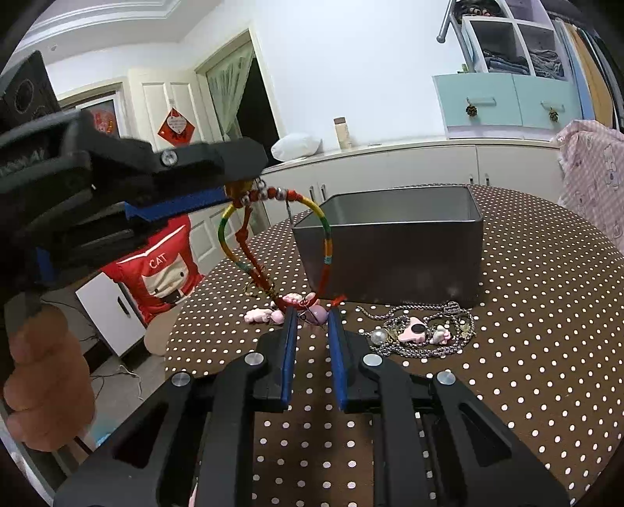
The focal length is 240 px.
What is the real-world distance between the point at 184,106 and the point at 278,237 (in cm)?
207.1

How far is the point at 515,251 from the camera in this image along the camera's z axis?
0.587 ft

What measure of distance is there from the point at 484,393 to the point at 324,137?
1635mm

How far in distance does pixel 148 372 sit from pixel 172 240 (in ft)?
2.800

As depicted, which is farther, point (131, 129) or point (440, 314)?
point (131, 129)

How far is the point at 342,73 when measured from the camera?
1.178 metres

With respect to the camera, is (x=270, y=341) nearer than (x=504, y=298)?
Yes

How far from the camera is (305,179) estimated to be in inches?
46.17

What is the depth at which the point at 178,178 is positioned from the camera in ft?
0.222

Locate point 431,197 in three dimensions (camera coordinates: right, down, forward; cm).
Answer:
(11.4, -5.5, 20.6)

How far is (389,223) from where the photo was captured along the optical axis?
14.8 cm

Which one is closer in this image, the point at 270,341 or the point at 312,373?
the point at 270,341

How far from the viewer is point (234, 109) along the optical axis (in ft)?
6.148

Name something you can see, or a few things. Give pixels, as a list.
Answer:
- desk [527, 312]

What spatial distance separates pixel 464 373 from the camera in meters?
0.106

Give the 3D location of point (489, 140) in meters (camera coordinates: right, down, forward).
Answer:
(0.676, -0.432, 0.655)

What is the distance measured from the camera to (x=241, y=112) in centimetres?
204.7

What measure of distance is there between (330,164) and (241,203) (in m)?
1.053
